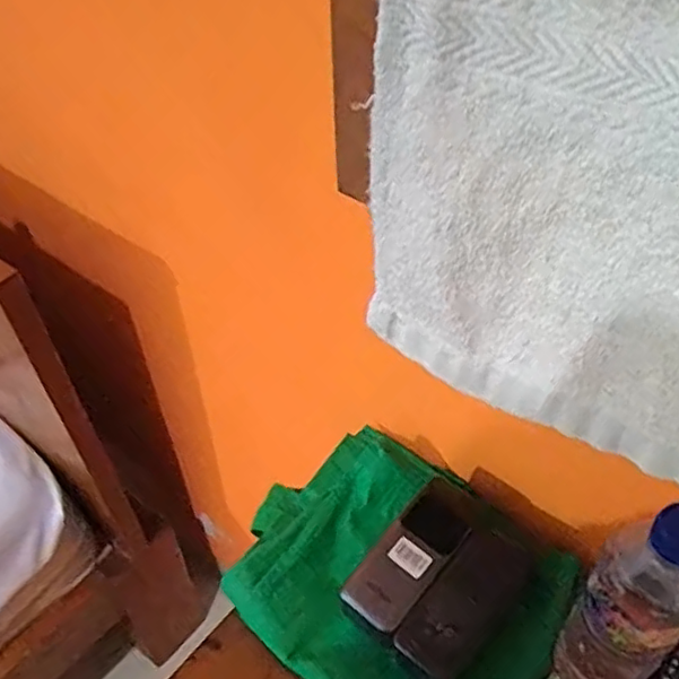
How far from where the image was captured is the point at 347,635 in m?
0.550

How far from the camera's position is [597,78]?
0.592 ft

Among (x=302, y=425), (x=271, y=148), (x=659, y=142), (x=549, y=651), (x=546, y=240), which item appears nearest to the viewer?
(x=659, y=142)

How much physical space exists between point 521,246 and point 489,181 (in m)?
0.024

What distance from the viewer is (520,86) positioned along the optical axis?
0.192 metres

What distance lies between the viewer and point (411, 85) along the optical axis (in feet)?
0.662

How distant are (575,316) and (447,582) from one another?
37.1 centimetres

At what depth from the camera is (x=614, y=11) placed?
0.561ft

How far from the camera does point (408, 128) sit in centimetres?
20.8

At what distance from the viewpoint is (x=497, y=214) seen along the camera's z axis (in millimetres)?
212

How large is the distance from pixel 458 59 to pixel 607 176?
5.2cm

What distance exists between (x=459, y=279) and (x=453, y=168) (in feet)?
0.123

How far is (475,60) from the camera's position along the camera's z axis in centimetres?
19.3

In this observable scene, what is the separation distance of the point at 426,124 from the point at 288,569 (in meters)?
0.447

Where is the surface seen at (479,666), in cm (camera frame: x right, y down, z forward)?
(10.5, 24.6, 51.5)

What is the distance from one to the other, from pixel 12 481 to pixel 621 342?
963mm

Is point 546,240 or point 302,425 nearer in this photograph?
point 546,240

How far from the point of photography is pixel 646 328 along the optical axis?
0.203m

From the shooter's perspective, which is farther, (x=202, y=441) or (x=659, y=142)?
(x=202, y=441)

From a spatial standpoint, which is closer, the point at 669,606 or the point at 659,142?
the point at 659,142

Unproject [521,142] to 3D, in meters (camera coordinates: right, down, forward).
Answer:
(0.052, -0.056, 0.199)

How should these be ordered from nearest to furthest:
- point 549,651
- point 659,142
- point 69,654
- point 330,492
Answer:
1. point 659,142
2. point 549,651
3. point 330,492
4. point 69,654

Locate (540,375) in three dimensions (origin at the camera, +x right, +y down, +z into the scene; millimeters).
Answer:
(69, 12, 236)
